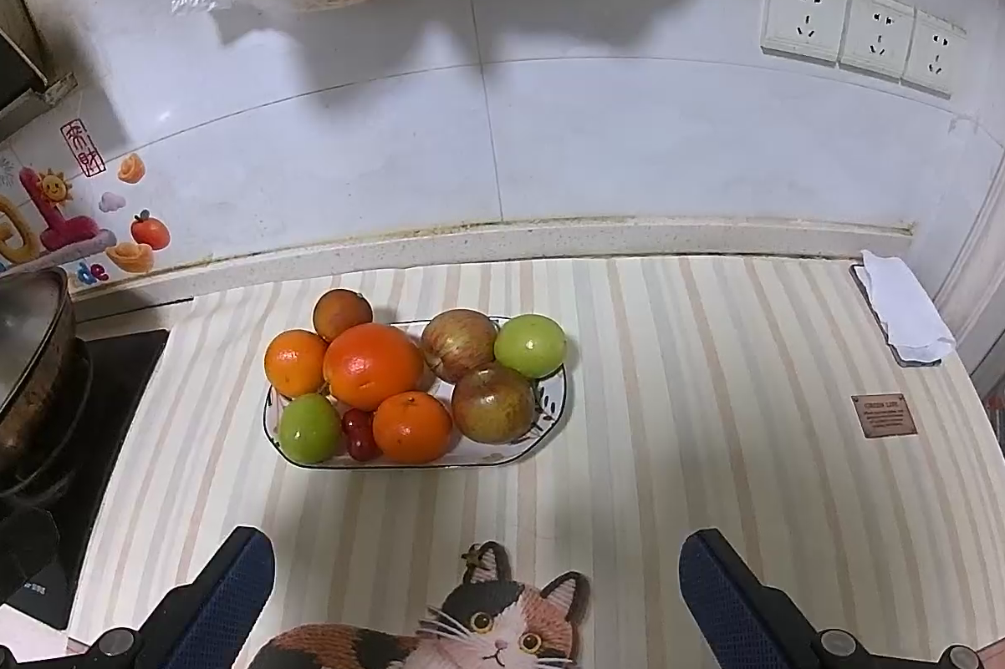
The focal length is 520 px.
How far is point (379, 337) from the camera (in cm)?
42.9
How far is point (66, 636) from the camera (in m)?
0.36
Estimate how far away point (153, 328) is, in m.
0.61
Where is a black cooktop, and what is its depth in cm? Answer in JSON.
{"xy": [123, 365], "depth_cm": 56.7}
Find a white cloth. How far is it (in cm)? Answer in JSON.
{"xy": [917, 331], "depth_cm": 41.5}
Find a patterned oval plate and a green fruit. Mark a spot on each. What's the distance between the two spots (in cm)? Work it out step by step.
Patterned oval plate: at (550, 391), depth ~ 43.7 cm
Green fruit: at (531, 342), depth ~ 41.7 cm
Difference across the image ~ 4.4 cm
Depth difference = 43.7 - 41.7 = 2.0 cm
Distance = sqrt(difference across the image**2 + depth difference**2) = sqrt(4.4**2 + 2.0**2) = 4.8 cm
